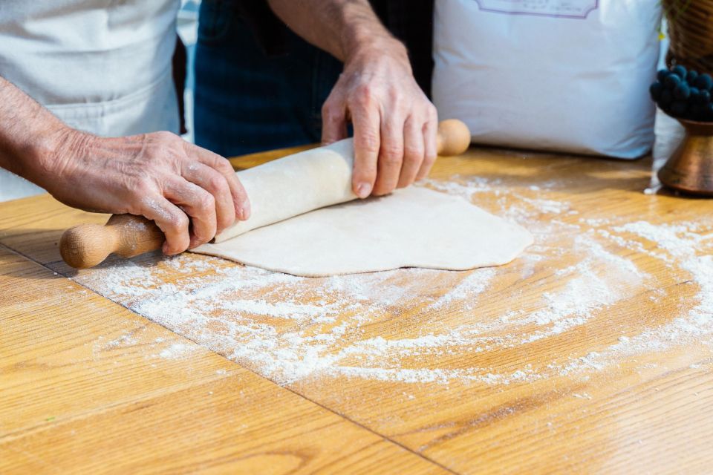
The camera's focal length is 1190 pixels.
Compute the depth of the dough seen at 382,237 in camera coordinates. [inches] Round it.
Close to 43 in.
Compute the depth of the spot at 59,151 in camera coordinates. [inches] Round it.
Close to 39 in.
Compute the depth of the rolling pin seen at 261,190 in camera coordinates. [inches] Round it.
Close to 42 in.
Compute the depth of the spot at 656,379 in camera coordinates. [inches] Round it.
Close to 33 in.
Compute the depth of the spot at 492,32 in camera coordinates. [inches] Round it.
Close to 52 in.
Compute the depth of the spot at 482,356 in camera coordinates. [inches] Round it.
Close to 34 in.
